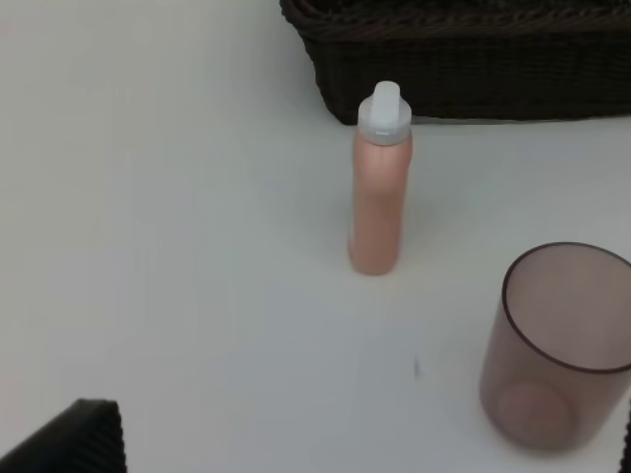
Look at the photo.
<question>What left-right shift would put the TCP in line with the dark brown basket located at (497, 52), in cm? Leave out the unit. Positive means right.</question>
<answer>+9.3</answer>
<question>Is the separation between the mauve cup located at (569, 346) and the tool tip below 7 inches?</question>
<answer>No.</answer>
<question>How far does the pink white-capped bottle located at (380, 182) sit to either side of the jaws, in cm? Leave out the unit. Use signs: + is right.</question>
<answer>+1.3</answer>
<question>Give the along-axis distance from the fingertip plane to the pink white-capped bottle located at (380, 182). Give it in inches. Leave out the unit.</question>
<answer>11.3</answer>
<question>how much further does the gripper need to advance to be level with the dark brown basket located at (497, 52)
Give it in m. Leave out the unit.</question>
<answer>0.401</answer>
